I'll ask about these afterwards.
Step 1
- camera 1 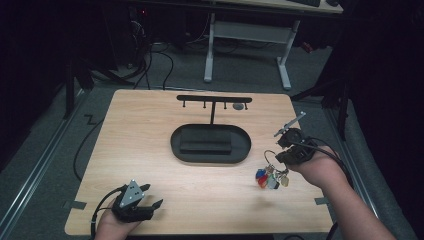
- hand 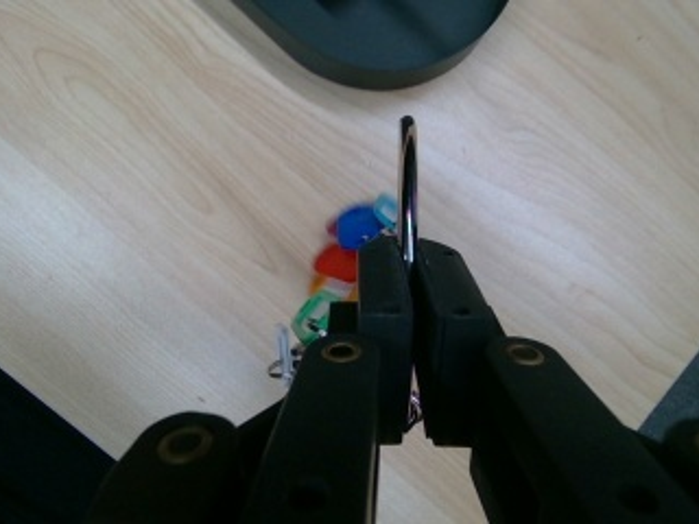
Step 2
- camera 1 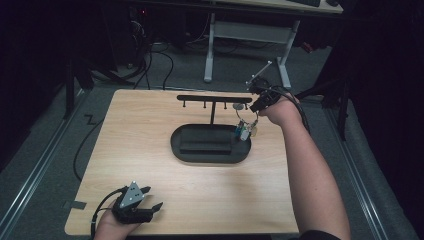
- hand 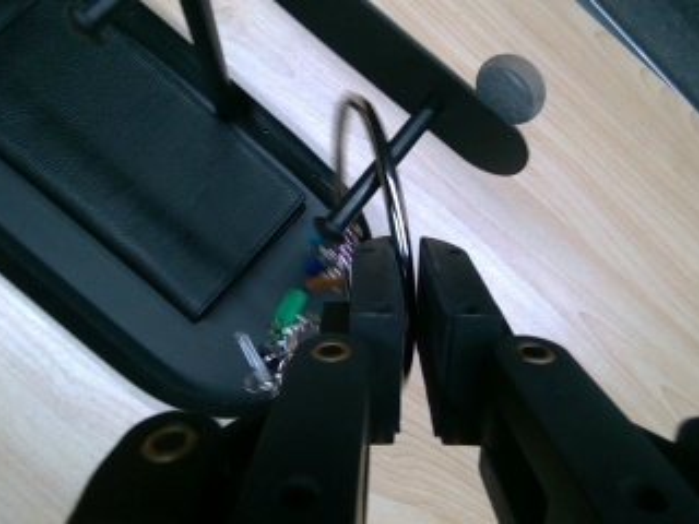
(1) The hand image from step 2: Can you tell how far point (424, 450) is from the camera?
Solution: 28.6 cm
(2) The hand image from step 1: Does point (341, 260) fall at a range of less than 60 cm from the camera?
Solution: yes
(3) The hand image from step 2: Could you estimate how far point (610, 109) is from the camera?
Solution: 32.1 cm
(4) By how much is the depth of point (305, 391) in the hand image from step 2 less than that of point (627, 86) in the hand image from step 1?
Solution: 21.8 cm
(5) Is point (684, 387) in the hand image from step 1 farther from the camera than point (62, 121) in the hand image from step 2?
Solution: yes
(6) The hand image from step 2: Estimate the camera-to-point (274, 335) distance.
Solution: 28.0 cm
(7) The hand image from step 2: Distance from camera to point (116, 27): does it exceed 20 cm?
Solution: yes
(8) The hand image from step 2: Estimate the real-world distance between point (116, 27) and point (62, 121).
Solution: 6.4 cm
